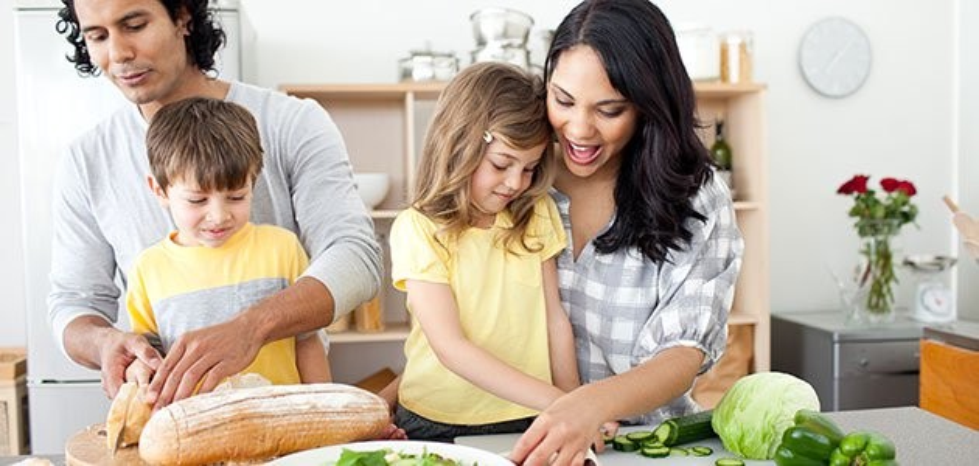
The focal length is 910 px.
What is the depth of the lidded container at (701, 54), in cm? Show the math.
Endpoints: (698, 27), (698, 81)
Actual span ~ 21.5 cm
Span in pixels = 81 - 27 = 54 px
Distance = focal length * actual span / span in pixels = 910 * 21.5 / 54 = 362.3 cm
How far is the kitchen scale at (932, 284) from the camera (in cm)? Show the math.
Endpoints: (929, 253), (929, 323)
Actual span ~ 28.2 cm
Span in pixels = 323 - 253 = 70 px
Distance = focal length * actual span / span in pixels = 910 * 28.2 / 70 = 366.6 cm
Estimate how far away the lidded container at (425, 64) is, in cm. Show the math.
Endpoints: (398, 66), (459, 66)
Actual span ~ 23.3 cm
Span in pixels = 459 - 398 = 61 px
Distance = focal length * actual span / span in pixels = 910 * 23.3 / 61 = 347.6 cm
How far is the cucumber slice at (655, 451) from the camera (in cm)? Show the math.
Endpoints: (639, 451), (670, 451)
Actual span ~ 4.4 cm
Span in pixels = 670 - 639 = 31 px
Distance = focal length * actual span / span in pixels = 910 * 4.4 / 31 = 129.2 cm
